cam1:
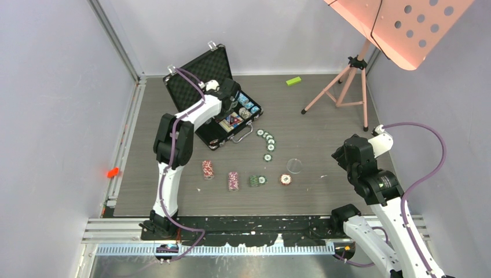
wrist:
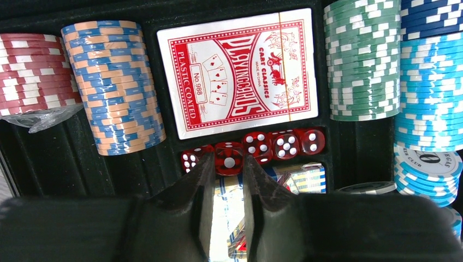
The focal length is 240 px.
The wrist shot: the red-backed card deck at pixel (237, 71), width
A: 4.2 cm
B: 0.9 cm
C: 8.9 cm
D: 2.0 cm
C
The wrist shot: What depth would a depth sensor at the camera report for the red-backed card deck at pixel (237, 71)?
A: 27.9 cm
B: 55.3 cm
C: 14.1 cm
C
